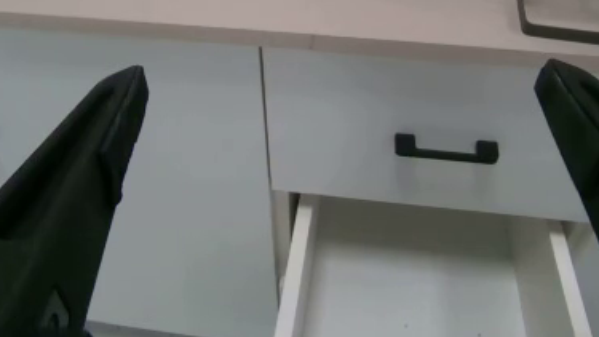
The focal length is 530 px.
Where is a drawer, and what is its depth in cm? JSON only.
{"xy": [425, 288], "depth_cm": 69.7}
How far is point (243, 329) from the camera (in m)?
0.827
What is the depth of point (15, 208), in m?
0.085
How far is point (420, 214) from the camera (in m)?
0.774
